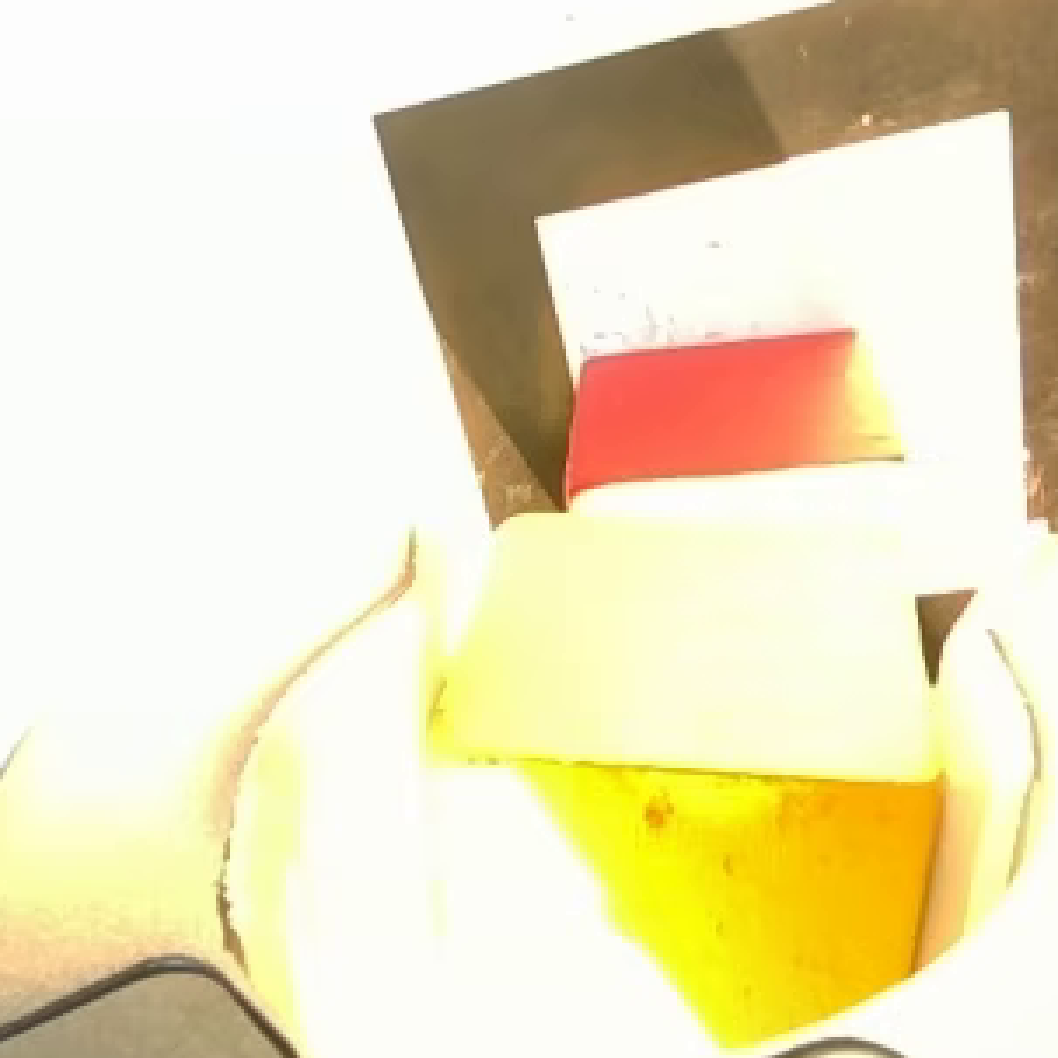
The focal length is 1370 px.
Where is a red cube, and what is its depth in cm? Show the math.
Pixel: (724, 406)
Edges: (570, 427), (879, 391)
Apparent size = sqrt((879 - 570)^2 + (427 - 391)^2) = 311 px
Actual size: about 3.9 cm
Depth = focal length * actual size / apparent size = 1370 * 3.9 / 311 = 17.2 cm
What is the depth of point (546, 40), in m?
0.17
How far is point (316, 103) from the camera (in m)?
0.18
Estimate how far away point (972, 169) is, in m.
0.17
